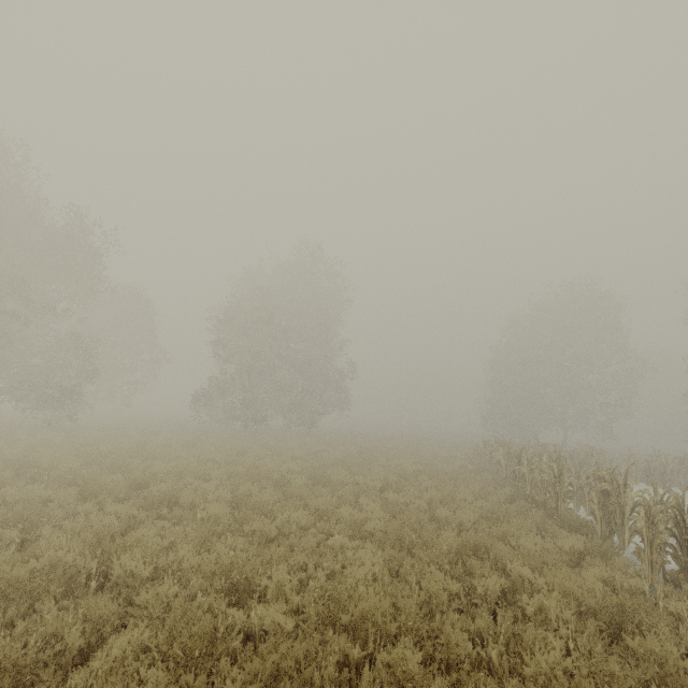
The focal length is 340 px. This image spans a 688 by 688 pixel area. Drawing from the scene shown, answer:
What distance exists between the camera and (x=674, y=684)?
337cm

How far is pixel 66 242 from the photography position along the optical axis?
20734 mm

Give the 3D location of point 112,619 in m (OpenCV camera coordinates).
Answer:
(-2.58, 3.07, 3.82)

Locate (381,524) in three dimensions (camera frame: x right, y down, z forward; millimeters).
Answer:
(828, 4020, 7680)

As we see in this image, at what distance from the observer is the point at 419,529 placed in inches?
303

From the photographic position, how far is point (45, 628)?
3.30 m

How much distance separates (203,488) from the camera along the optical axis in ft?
33.4

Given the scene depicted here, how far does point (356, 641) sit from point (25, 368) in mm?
28860

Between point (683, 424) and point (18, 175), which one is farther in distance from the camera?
point (683, 424)

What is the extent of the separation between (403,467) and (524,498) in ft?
16.8

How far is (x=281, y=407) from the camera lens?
30.7 metres

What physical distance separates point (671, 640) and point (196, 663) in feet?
18.4

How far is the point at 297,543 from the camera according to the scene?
6457mm

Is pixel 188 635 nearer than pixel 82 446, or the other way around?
pixel 188 635

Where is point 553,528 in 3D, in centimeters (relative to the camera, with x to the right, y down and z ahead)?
(497, 438, 818)

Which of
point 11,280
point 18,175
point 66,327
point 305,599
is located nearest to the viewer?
point 305,599

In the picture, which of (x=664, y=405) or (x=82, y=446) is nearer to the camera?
(x=82, y=446)

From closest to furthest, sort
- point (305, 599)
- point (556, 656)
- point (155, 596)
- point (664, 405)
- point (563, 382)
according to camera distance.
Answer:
point (556, 656)
point (155, 596)
point (305, 599)
point (563, 382)
point (664, 405)

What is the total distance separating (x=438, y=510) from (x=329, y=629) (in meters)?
5.48

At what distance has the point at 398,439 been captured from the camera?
106ft
